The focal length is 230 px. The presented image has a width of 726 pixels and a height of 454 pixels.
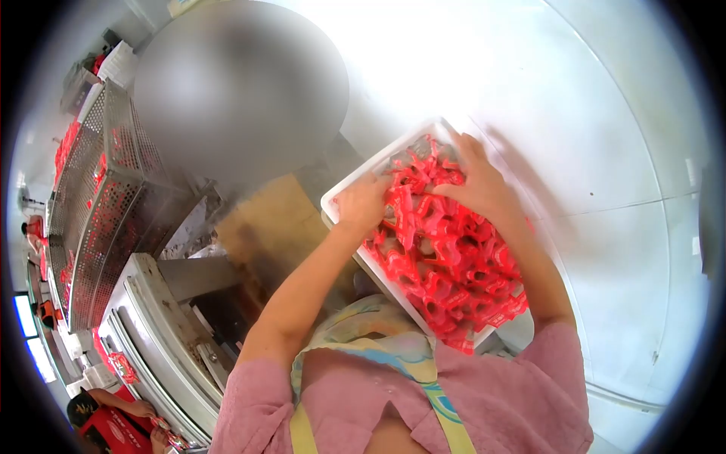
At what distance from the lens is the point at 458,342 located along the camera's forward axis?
1.390 ft

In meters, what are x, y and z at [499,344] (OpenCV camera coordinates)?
(0.914, 0.835, 1.218)

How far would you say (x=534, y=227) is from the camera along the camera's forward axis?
0.422 m

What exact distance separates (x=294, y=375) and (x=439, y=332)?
31.6 centimetres

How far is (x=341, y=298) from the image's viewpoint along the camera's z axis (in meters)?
1.230

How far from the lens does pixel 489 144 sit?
0.407 metres

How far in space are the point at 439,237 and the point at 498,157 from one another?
0.211 m

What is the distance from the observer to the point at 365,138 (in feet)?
3.298

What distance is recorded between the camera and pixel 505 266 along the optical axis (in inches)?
15.82

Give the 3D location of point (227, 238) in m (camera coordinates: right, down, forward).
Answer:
(-0.818, 0.102, 1.215)

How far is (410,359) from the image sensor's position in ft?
0.805

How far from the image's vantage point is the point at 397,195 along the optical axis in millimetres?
414

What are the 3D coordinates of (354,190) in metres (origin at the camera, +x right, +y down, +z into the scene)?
(-0.016, -0.050, 0.380)

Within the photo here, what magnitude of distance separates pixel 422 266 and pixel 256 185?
104.0cm

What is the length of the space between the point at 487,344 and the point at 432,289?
46.57 inches

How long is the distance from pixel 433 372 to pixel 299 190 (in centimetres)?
107.9

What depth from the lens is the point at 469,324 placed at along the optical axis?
0.455 m

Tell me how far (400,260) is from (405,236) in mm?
47
